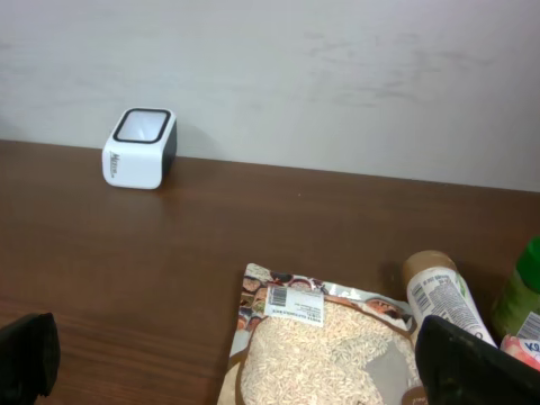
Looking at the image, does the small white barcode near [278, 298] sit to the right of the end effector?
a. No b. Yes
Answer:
b.
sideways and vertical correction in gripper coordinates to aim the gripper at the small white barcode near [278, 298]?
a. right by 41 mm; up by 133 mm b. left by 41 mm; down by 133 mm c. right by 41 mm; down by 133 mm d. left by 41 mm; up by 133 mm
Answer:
c.
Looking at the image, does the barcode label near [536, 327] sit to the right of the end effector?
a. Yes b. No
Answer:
a.
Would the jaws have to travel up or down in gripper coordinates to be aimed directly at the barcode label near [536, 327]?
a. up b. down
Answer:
b.
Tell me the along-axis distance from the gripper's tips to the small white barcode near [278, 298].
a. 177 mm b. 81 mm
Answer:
a.
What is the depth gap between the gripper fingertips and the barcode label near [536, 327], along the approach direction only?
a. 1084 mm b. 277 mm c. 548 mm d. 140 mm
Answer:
d.
